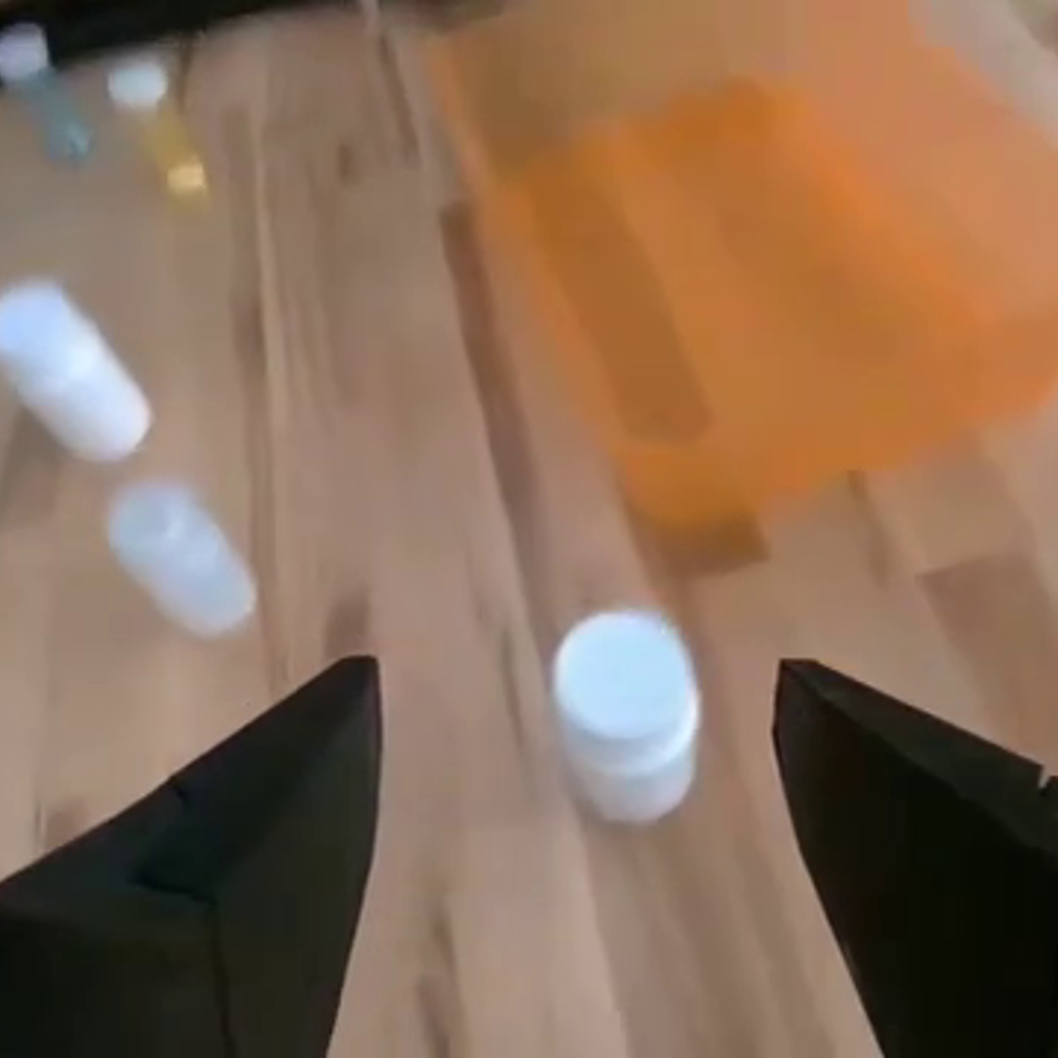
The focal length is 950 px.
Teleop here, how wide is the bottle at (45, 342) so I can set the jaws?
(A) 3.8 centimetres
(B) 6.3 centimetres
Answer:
(A) 3.8 centimetres
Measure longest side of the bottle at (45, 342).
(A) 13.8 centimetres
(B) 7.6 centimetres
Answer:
(B) 7.6 centimetres
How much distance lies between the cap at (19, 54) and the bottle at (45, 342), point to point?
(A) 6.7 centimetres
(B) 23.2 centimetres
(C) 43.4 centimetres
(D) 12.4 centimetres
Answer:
(B) 23.2 centimetres
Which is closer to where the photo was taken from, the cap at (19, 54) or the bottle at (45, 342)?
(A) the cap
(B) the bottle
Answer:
(B) the bottle
